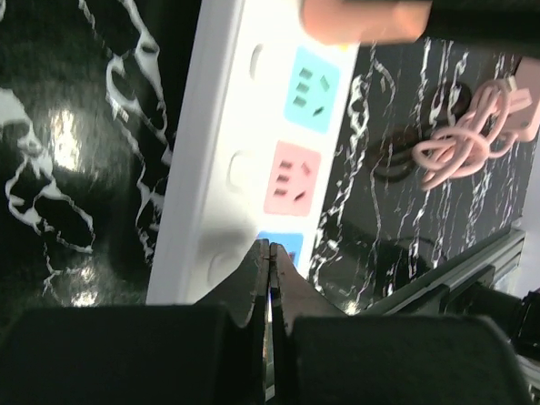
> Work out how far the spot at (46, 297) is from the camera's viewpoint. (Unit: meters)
0.146m, roughly.
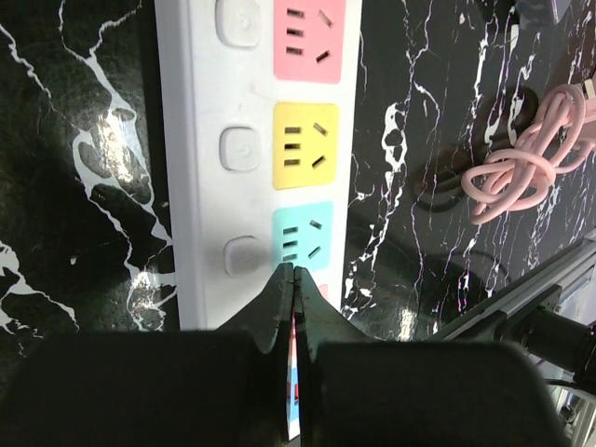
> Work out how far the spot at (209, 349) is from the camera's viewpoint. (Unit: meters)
0.040m, roughly.
